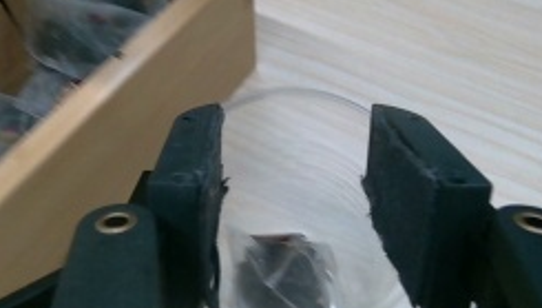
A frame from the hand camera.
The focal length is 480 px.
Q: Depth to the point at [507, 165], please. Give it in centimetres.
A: The depth is 24.2 centimetres.
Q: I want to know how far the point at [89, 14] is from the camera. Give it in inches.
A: I'd estimate 7.9 inches.
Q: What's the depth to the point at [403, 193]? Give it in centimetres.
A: That's 8.4 centimetres.
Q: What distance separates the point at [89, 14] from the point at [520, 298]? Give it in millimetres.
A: That's roughly 194 millimetres.
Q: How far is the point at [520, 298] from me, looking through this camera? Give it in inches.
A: Somewhere near 2.4 inches.
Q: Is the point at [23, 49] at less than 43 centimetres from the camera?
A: yes
